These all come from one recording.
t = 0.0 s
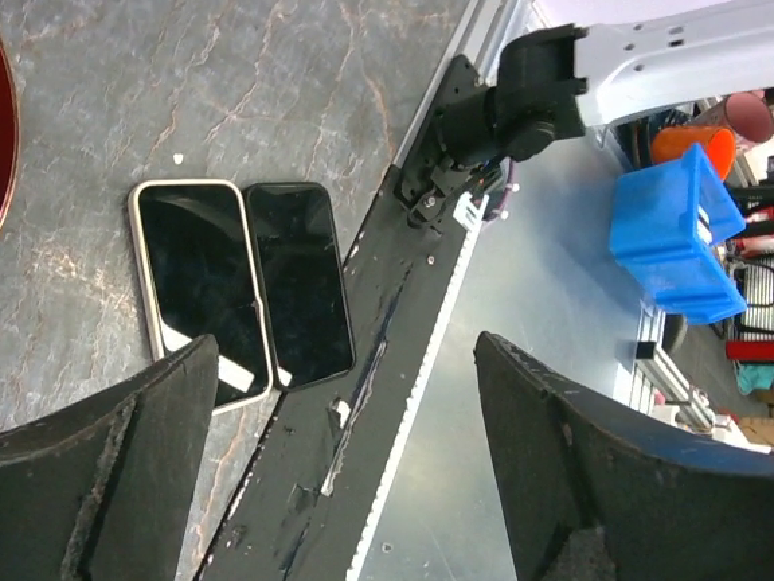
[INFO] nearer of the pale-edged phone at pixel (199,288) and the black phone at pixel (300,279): The pale-edged phone
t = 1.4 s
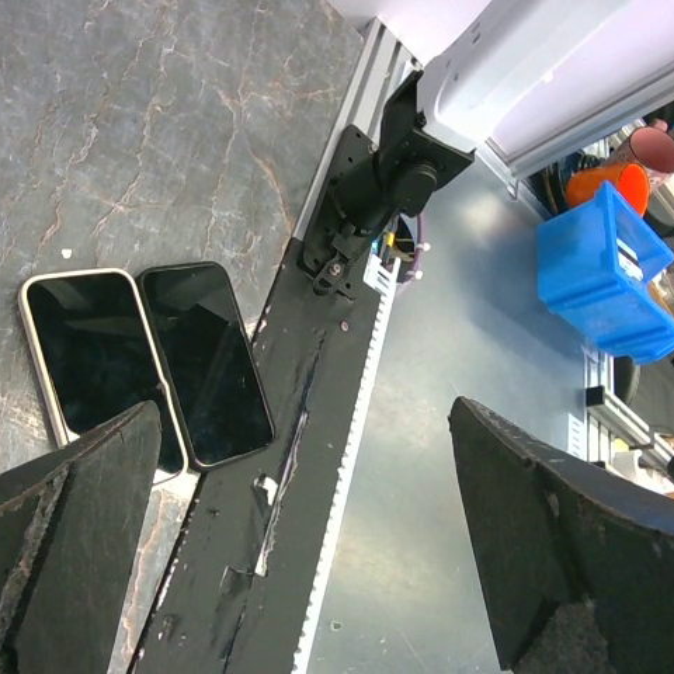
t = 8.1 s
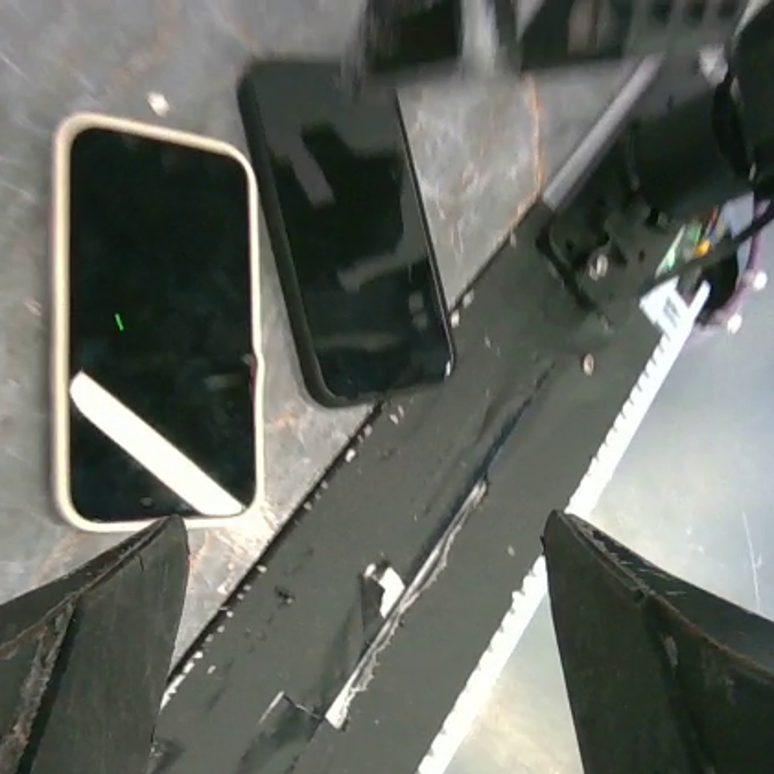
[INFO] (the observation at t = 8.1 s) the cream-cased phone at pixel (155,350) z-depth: 265 mm
